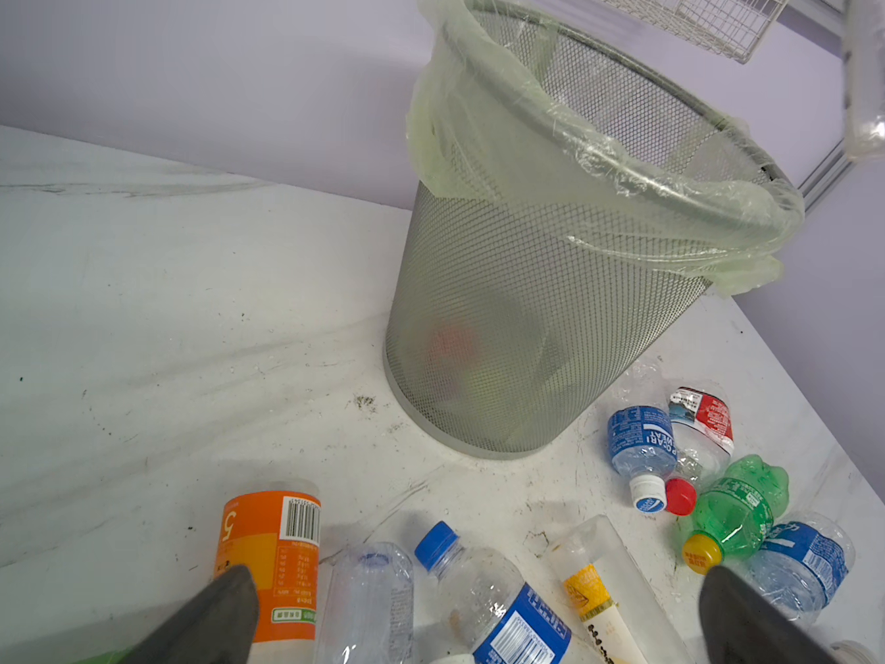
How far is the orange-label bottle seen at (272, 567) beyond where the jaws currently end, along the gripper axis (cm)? Close to 10.8 cm.
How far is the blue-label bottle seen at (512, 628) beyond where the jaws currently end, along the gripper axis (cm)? Close to 11.2 cm.
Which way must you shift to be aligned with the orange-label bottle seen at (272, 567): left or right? Left, judging by the image.
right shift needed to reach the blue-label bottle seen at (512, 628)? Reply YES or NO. YES
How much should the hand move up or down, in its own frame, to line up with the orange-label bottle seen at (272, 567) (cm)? It's 13.3 cm down.
